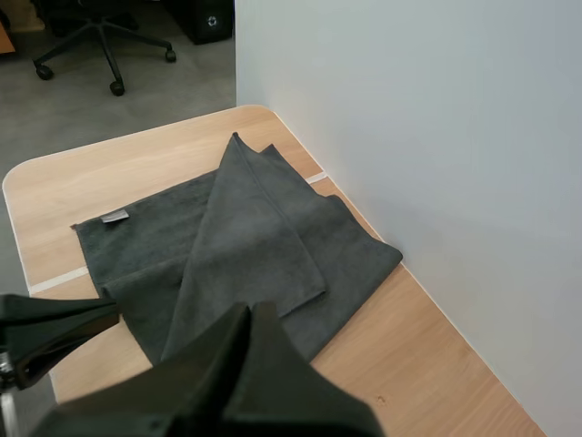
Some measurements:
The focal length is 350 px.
Q1. Which is further off, pixel column 407, row 44 or pixel column 117, row 158?
A1. Pixel column 117, row 158

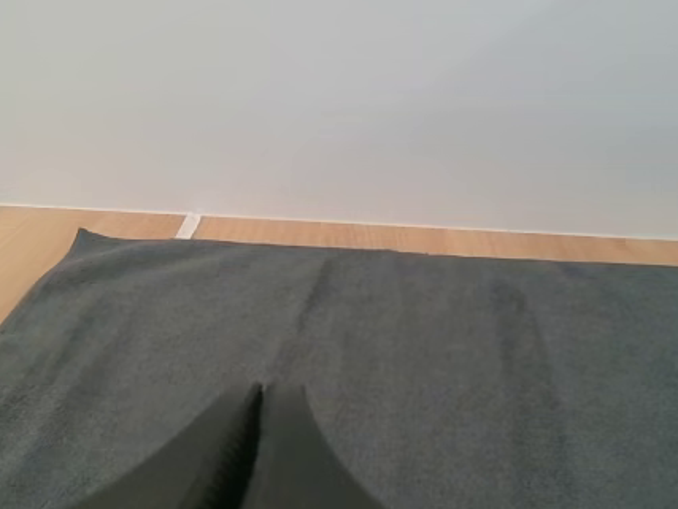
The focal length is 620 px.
Q2. Which is further off, pixel column 30, row 67 or pixel column 115, row 367?
A2. Pixel column 30, row 67

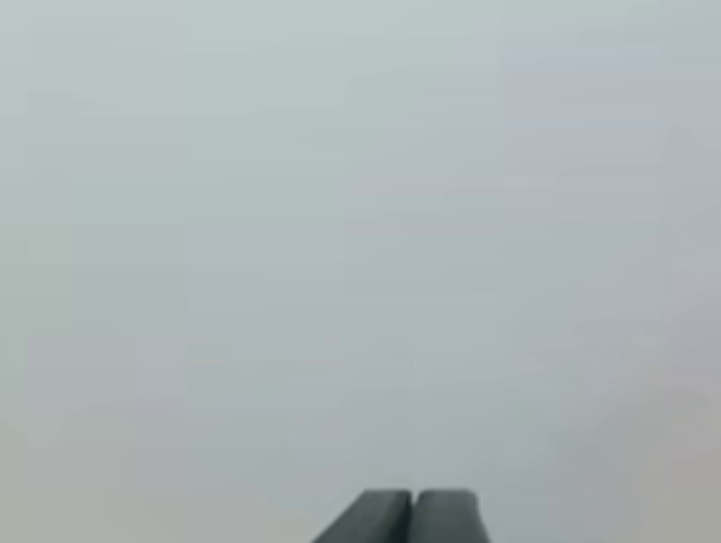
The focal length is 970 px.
Q3. Which is further off, pixel column 92, row 363 or pixel column 395, row 63?
A3. Pixel column 92, row 363

